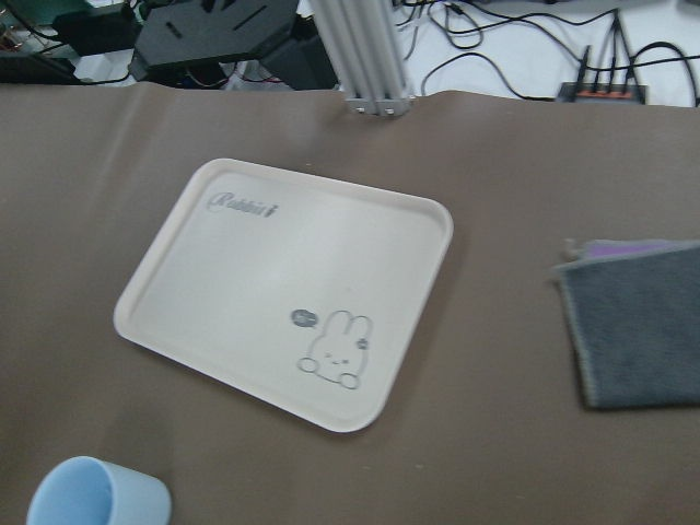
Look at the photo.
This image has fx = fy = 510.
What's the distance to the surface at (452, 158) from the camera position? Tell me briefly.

49.2 cm, roughly.

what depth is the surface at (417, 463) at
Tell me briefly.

Looks like 38.4 cm.

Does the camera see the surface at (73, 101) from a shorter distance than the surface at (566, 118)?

No.

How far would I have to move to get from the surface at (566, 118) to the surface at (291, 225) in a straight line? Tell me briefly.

Somewhere around 28.2 cm.

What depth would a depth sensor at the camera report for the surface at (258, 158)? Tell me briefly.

57.0 cm.

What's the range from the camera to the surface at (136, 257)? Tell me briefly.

Close to 56.4 cm.

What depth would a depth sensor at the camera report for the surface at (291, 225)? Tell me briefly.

51.5 cm, roughly.

